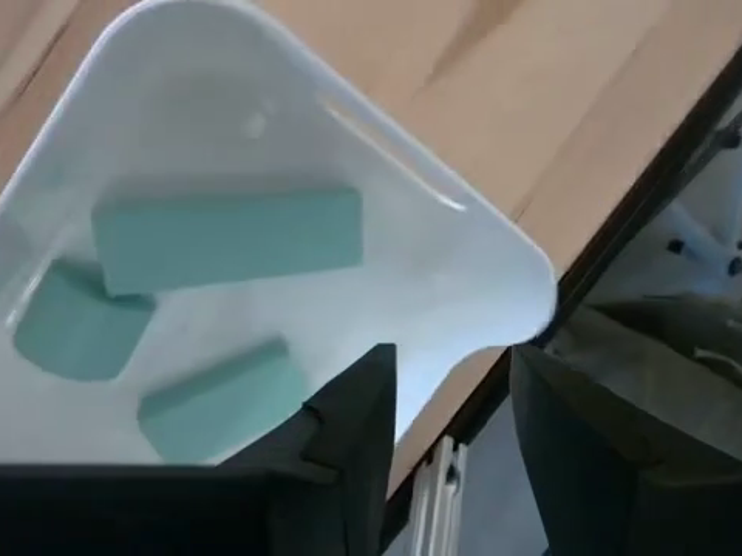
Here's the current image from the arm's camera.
Is the teal block at (x=218, y=408) less than 200 mm away from the gripper tips or not?
Answer:
yes
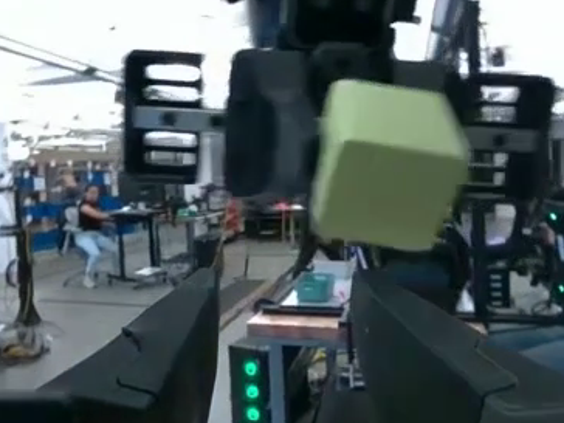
Is the yellow-green block less than 20 mm away from the gripper tips or not?
Answer:
no
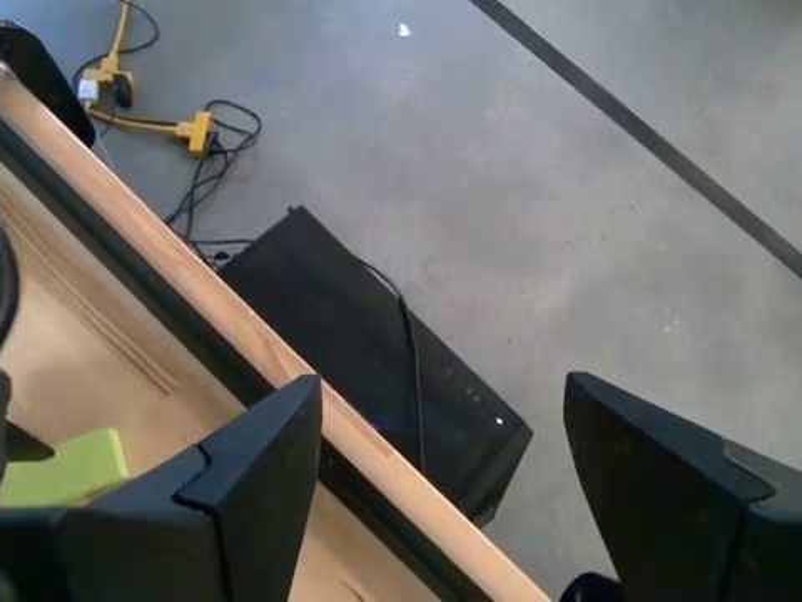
Is the yellow-green block less than 180 mm away from the gripper tips or not?
Answer:
no
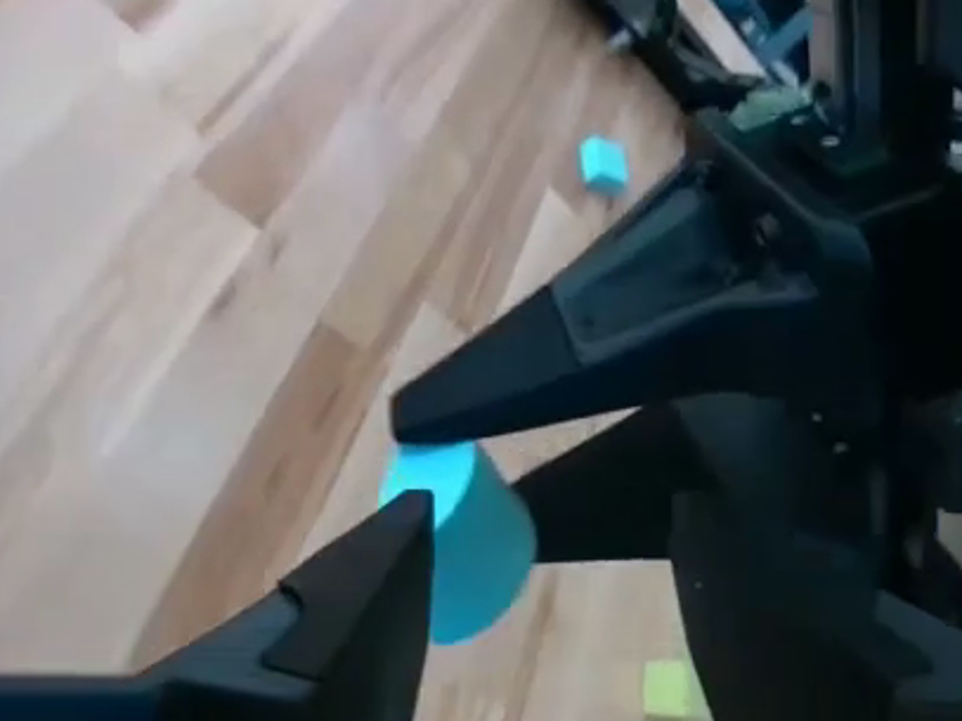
Is the yellow-green block less than 170 mm away from the gripper tips or not?
Answer:
no
